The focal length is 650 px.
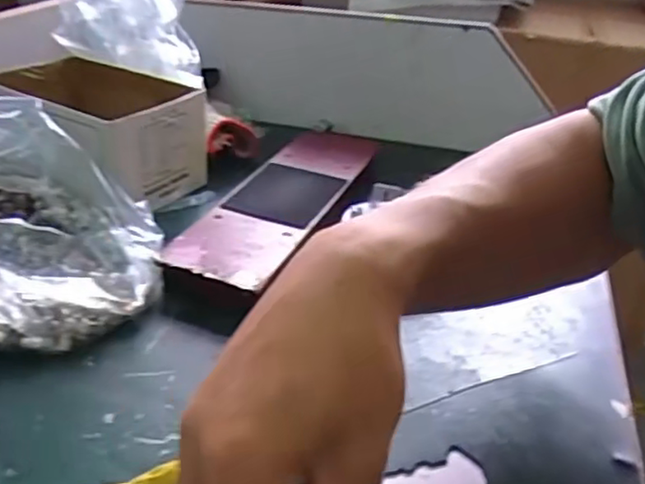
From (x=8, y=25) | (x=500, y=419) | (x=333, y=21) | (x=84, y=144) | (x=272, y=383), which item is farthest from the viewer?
(x=333, y=21)

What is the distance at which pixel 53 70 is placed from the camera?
62.0 centimetres

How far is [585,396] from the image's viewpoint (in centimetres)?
40.9

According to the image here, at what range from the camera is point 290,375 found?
24.4cm

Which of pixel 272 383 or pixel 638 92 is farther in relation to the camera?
pixel 638 92

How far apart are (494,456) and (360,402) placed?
151 millimetres

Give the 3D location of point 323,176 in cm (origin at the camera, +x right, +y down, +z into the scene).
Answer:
(0.0, -5.9, 59.0)

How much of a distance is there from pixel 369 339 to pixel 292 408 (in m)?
0.039

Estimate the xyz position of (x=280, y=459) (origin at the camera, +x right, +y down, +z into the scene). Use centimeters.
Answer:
(-1.5, 7.7, 23.6)

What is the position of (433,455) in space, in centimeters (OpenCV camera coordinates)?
(5.9, 11.4, 36.2)

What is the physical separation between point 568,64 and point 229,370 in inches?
54.47

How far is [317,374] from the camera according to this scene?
24.4 cm

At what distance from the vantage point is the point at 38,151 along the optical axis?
496 mm

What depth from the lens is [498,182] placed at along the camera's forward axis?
32.7 cm

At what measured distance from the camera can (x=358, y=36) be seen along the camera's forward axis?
740 millimetres

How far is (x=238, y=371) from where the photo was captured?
24.9 cm

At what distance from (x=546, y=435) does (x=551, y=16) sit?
127.3cm

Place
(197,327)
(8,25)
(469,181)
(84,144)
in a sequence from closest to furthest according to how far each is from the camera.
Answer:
(469,181), (197,327), (84,144), (8,25)

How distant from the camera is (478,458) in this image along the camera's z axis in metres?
0.364

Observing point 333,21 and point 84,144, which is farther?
point 333,21

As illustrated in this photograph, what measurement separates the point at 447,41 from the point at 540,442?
54.1cm

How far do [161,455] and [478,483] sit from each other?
0.165 meters
